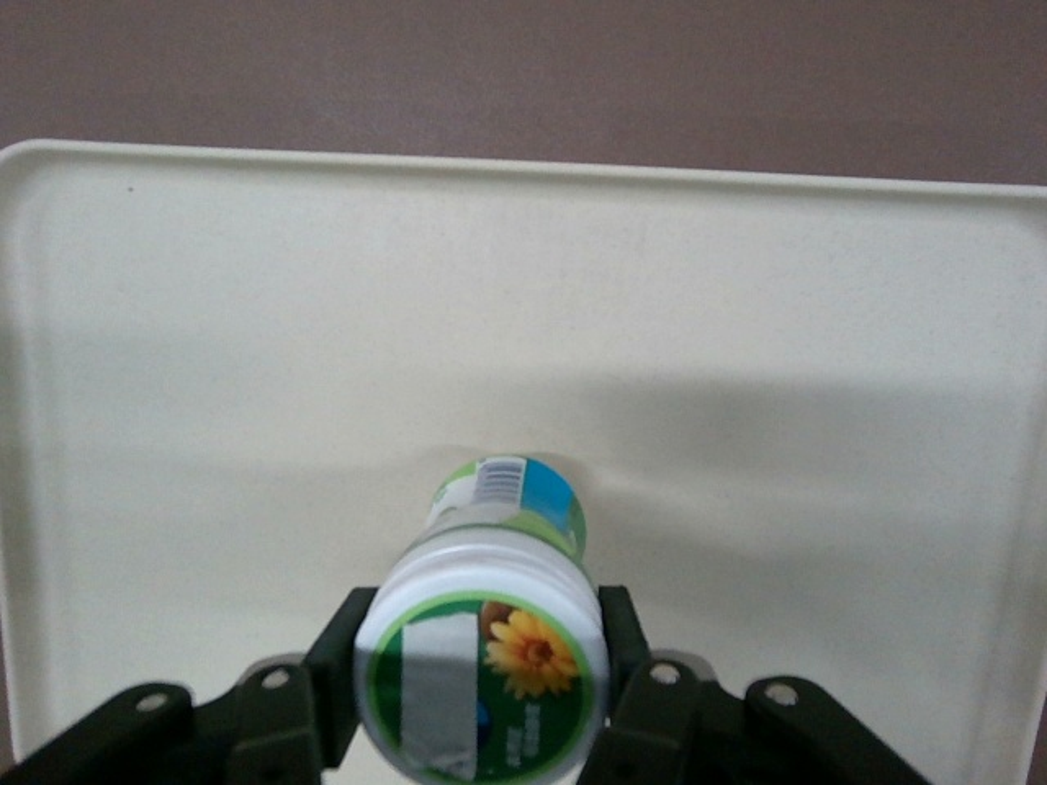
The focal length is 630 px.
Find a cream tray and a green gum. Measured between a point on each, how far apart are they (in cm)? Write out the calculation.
Cream tray: at (771, 313), depth: about 21.4 cm
Green gum: at (486, 674), depth: about 12.7 cm
Offset in the image plane: about 12.4 cm
Depth offset = 21.4 - 12.7 = 8.7 cm
Straight-line distance = sqrt(offset in the image plane^2 + depth offset^2) = sqrt(12.4^2 + 8.7^2) = 15.1 cm
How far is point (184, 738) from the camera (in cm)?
9.9
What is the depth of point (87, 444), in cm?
24.6
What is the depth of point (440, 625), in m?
0.13
